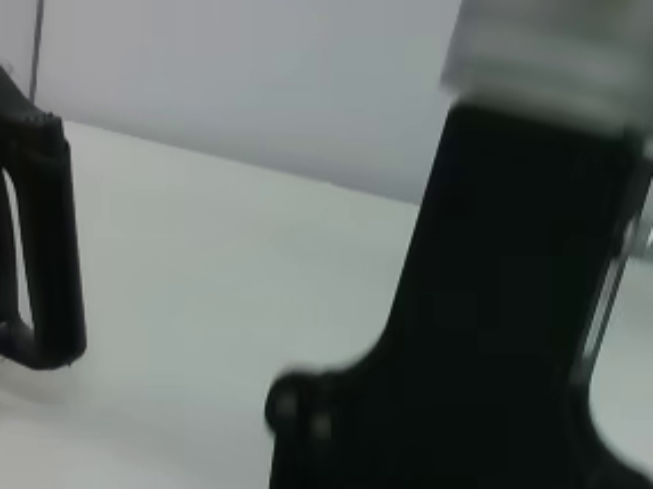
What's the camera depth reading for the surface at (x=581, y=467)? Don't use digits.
twenty-nine centimetres
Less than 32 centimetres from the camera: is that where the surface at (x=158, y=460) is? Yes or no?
no
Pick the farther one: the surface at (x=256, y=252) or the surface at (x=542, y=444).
the surface at (x=256, y=252)
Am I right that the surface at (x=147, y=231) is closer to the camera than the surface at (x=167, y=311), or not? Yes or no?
no
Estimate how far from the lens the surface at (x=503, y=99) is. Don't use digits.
twenty-nine centimetres
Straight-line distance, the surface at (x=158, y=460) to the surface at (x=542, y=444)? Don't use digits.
twenty-three centimetres
